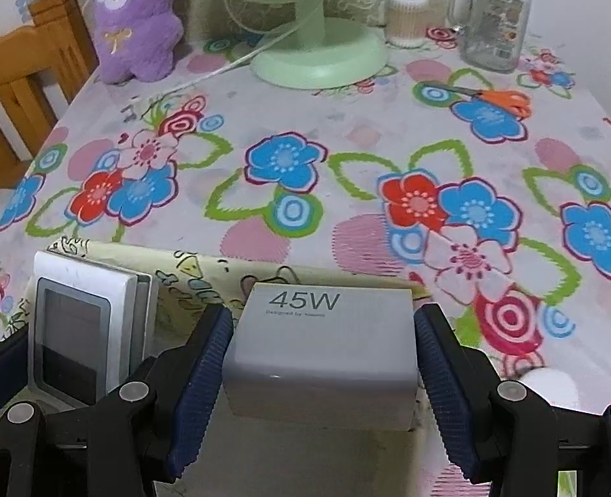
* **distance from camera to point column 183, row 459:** 7.5cm
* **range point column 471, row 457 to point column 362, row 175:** 29.1cm
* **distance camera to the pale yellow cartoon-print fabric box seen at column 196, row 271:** 18.3cm
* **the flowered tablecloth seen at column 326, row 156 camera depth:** 35.4cm
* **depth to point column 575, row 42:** 50.5cm
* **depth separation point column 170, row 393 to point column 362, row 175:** 25.8cm
